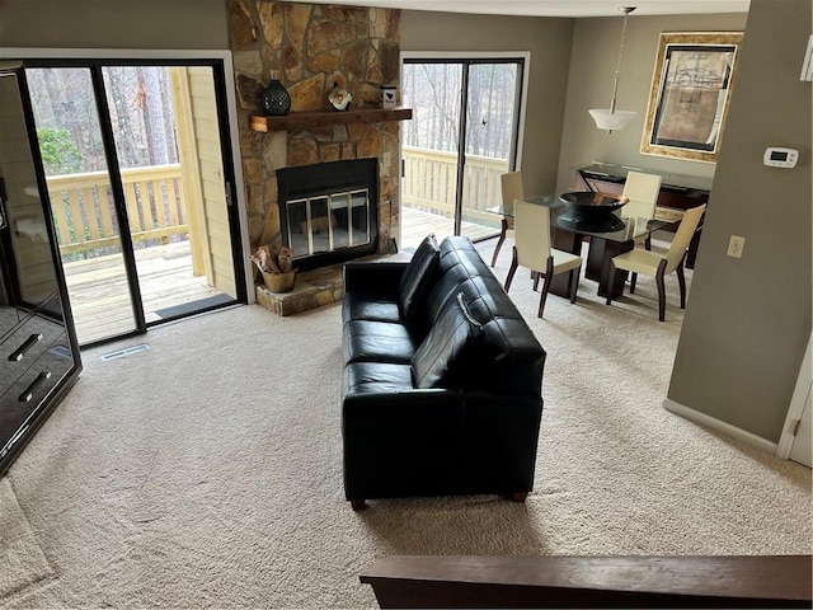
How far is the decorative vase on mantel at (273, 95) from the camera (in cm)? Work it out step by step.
Opposite edges: (275, 79), (275, 116)
True size ~ 28.8 cm
Apparent size = 116 - 79 = 37 px
Focal length ~ 580 px
Distance = focal length * true size / apparent size = 580 * 28.8 / 37 = 451.5 cm
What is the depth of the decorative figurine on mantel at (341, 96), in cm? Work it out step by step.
Opposite edges: (329, 92), (350, 105)
True size ~ 21.2 cm
Apparent size = sqrt((350 - 329)**2 + (105 - 92)**2) = 25 px
Distance = focal length * true size / apparent size = 580 * 21.2 / 25 = 491.8 cm
